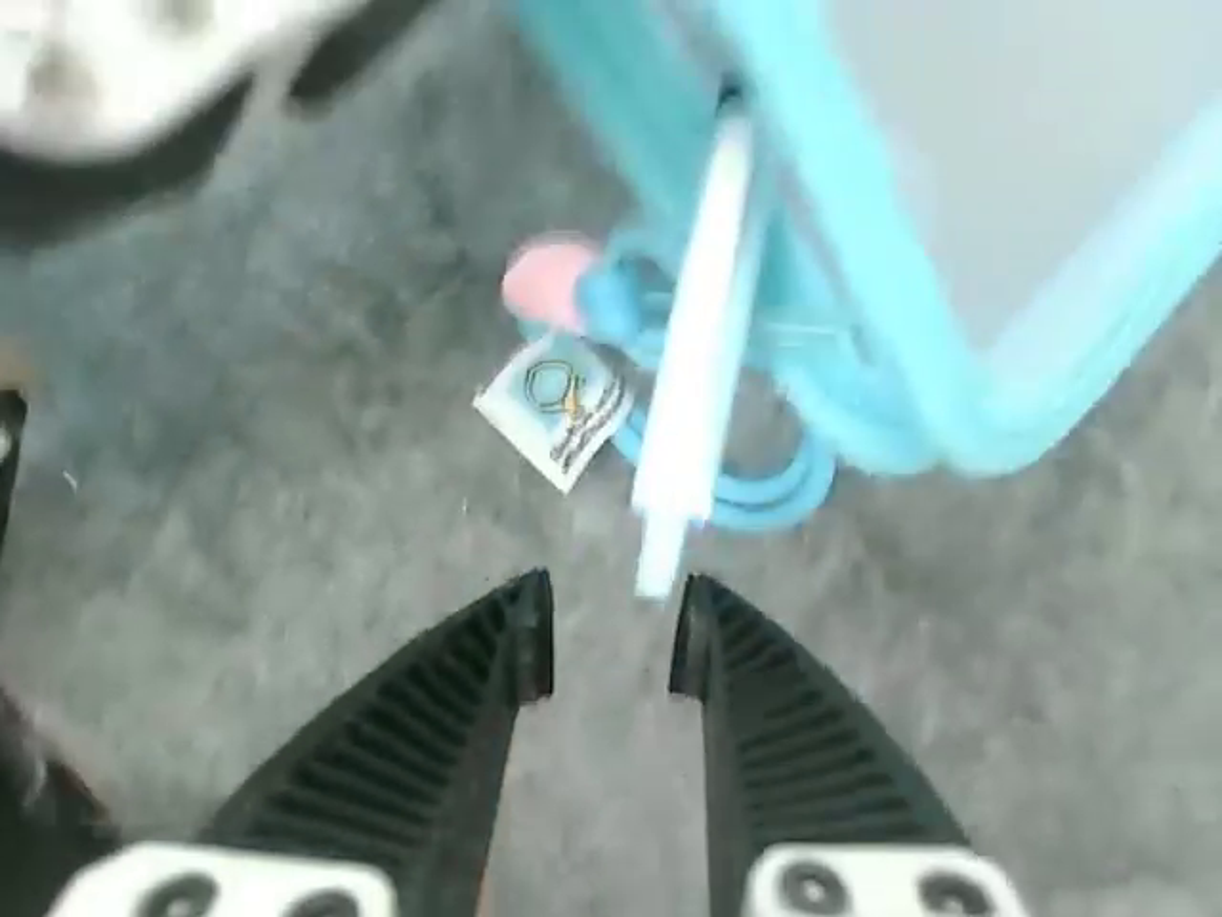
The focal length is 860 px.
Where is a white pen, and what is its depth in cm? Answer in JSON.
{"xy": [692, 365], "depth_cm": 10.8}
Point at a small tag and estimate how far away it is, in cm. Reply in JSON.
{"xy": [558, 409], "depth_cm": 19.4}
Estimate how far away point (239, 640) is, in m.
0.211
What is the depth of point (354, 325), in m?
0.197
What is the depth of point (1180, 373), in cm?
21.2
